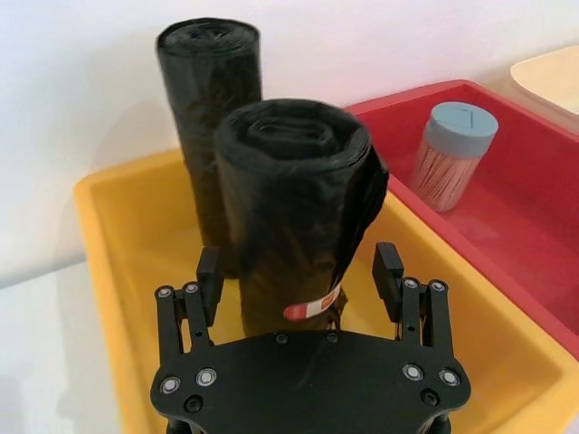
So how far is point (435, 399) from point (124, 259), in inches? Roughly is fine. approx. 9 inches
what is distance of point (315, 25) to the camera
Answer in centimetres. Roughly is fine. approx. 25 centimetres
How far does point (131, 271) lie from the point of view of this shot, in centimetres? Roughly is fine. approx. 26 centimetres
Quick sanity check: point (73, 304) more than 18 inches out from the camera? no
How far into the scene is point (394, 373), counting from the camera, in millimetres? approx. 103 millimetres
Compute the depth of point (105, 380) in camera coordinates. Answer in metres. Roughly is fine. approx. 0.21 metres
